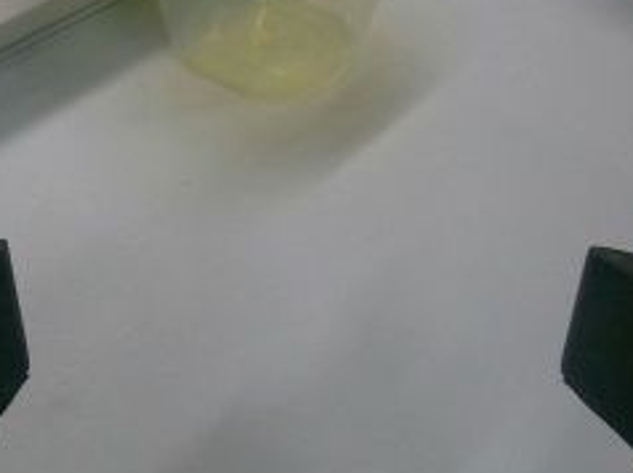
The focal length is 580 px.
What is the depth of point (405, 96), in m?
0.222
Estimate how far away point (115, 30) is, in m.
0.241
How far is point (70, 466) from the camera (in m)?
0.143
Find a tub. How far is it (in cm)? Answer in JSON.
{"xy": [269, 27], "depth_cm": 20.6}
